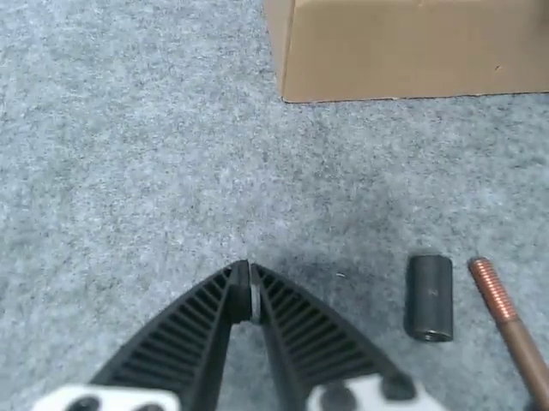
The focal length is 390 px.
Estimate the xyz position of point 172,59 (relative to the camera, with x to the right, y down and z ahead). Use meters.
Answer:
(-0.060, -0.087, 0.232)

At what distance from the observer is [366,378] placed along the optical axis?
0.259 ft

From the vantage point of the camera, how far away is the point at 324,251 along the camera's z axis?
0.183 m

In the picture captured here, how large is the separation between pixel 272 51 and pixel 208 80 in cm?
4.2

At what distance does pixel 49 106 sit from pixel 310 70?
0.142 m

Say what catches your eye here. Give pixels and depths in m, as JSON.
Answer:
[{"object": "loose sleeve", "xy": [427, 296], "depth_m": 0.161}, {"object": "grey table", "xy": [129, 154], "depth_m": 0.200}, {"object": "loose bolt", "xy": [511, 321], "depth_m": 0.164}]

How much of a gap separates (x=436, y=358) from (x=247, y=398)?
0.081 m

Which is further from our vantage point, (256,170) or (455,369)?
(256,170)

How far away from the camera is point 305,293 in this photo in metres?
0.109

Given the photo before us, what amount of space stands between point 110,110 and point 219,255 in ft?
0.339

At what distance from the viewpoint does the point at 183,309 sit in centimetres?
10.4

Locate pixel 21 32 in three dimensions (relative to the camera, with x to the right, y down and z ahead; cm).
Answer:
(-15.3, -10.5, 23.4)

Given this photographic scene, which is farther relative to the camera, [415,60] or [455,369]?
[415,60]

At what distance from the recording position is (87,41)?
23.3cm

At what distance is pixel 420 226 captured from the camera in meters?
0.192

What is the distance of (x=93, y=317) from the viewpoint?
0.536 ft

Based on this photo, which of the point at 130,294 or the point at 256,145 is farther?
the point at 256,145

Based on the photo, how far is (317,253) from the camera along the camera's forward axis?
0.598 feet
